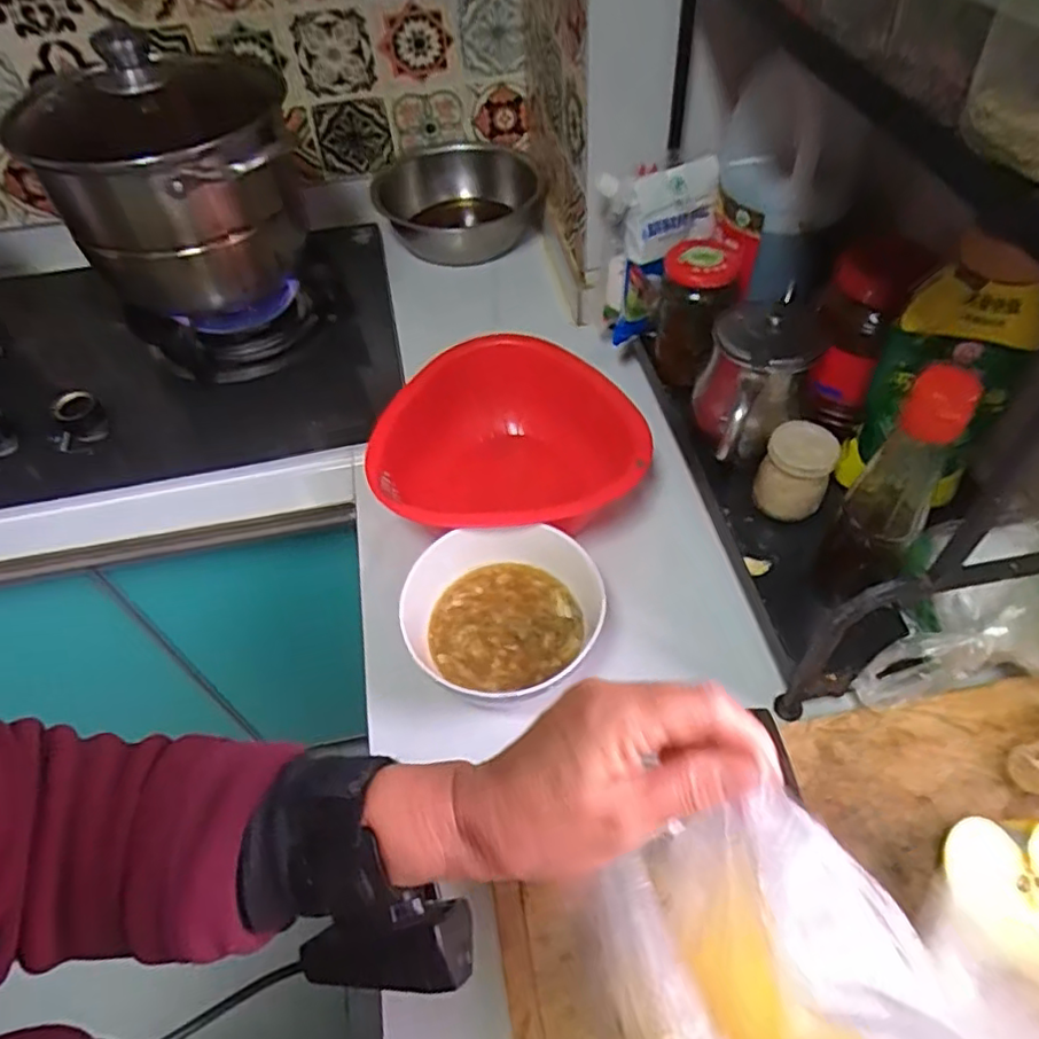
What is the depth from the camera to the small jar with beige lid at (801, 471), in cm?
58.5
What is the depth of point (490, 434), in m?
0.599
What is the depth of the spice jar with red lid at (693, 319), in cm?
67.8
